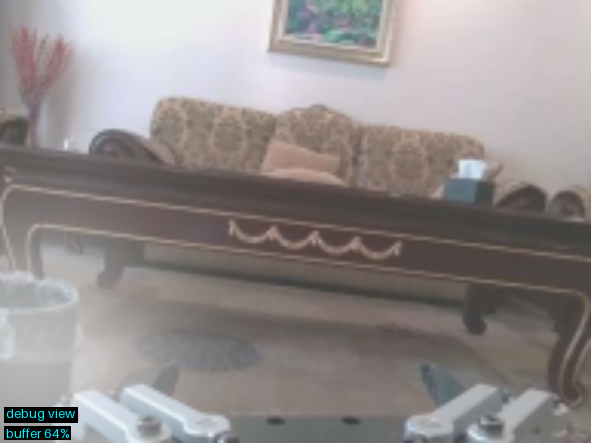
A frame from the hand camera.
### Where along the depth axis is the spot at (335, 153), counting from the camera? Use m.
3.18

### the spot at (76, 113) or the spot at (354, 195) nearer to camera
spot at (354, 195)

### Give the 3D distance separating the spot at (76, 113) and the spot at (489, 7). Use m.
2.82

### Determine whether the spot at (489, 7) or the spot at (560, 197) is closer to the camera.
spot at (560, 197)

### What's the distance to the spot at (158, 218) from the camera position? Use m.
1.34

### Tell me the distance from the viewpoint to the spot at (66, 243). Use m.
2.75

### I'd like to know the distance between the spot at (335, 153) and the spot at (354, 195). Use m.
1.91

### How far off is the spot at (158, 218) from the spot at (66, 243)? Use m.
1.68

